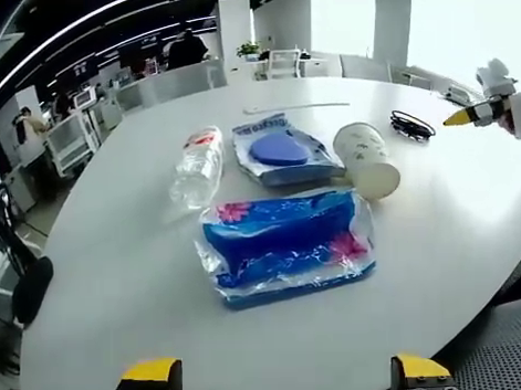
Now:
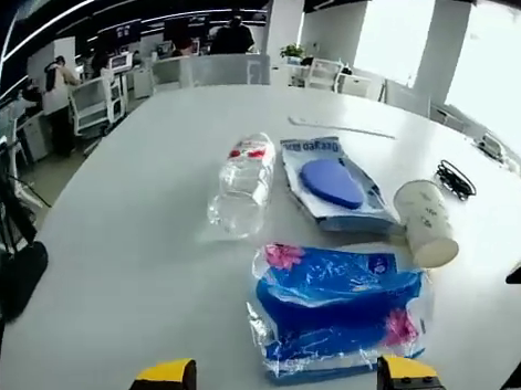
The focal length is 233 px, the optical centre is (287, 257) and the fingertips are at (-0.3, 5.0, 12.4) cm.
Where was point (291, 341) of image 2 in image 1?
[241, 271]
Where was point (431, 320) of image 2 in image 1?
[379, 237]
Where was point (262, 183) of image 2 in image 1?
[209, 162]
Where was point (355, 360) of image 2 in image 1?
[303, 280]
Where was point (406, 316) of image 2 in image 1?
[352, 238]
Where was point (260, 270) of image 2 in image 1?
[209, 220]
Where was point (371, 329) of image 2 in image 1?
[315, 252]
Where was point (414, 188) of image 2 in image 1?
[346, 132]
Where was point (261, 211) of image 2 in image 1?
[212, 184]
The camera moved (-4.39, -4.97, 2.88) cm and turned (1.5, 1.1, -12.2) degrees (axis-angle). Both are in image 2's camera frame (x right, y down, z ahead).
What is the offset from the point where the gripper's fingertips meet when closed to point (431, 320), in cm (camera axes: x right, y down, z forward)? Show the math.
In image 1: (379, 237)
Lens distortion: too large to triangulate
Estimated depth ≈ 18.4 cm
Right of the camera ≈ 13.6 cm
Down from the camera ≈ 6.0 cm
From the fingertips = (right, down, depth) - fingertips = (13.6, 6.0, 18.4) - (-0.3, 5.0, 12.4) = (13.9, 1.0, 6.0) cm
If I closed now, would that point be between the fingertips? no
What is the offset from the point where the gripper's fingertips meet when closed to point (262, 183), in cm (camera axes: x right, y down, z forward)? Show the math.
In image 1: (209, 162)
Lens distortion: too large to triangulate
Estimated depth ≈ 21.0 cm
Right of the camera ≈ -2.3 cm
Down from the camera ≈ -6.9 cm
From the fingertips = (right, down, depth) - fingertips = (-2.3, -6.9, 21.0) - (-0.3, 5.0, 12.4) = (-2.0, -11.9, 8.6) cm
If I closed now, would that point be between the fingertips? no
